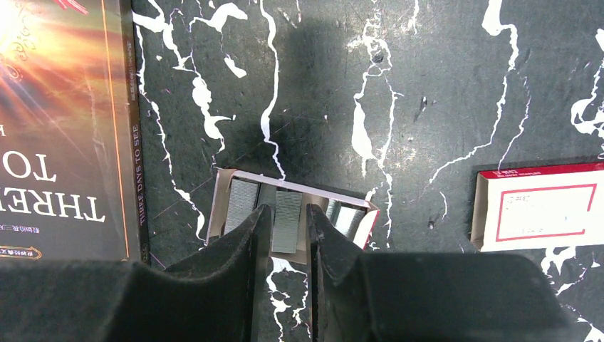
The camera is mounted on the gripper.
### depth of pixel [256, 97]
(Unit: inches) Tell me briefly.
Looking through the camera, pixel [256, 97] is about 5.5in away.

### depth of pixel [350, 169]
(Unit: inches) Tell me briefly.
Looking through the camera, pixel [350, 169] is about 5.9in away.

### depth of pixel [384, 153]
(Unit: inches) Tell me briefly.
Looking through the camera, pixel [384, 153] is about 5.8in away.

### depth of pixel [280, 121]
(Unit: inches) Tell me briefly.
Looking through the camera, pixel [280, 121] is about 5.6in away.

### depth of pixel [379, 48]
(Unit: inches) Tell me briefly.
Looking through the camera, pixel [379, 48] is about 5.1in away.

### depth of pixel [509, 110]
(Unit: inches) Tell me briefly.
Looking through the camera, pixel [509, 110] is about 5.4in away.

